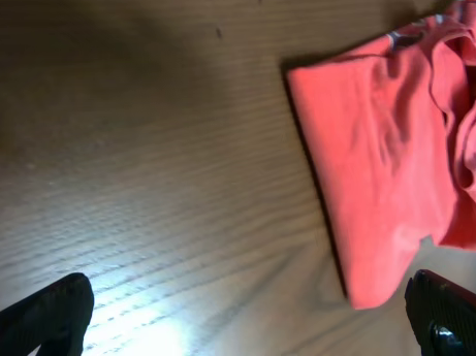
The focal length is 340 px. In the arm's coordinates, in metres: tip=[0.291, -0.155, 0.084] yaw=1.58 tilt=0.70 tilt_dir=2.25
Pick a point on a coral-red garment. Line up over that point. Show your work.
Coral-red garment: pixel (446, 94)
Going straight down, the gripper lands at: (147, 227)
Error right in the image ≈ 0.237 m
Error up in the image ≈ 0.091 m
Image right, in the arm's axes = (cos(yaw), sin(yaw)) = (cos(1.58), sin(1.58)) = (-0.009, 1.000)
Image up, in the arm's axes = (-sin(yaw), cos(yaw)) = (-1.000, -0.009)
Move = error right × image right + error up × image up = 0.237 × (-0.009, 1.000) + 0.091 × (-1.000, -0.009) = (-0.093, 0.236) m
New position = tip + move = (0.291, -0.155) + (-0.093, 0.236) = (0.198, 0.081) m
Distance to move = √((-0.093)² + 0.236²) = 0.254 m
Lined up before the move (within 0.02 m)? 0.254 ≥ 0.02, so no
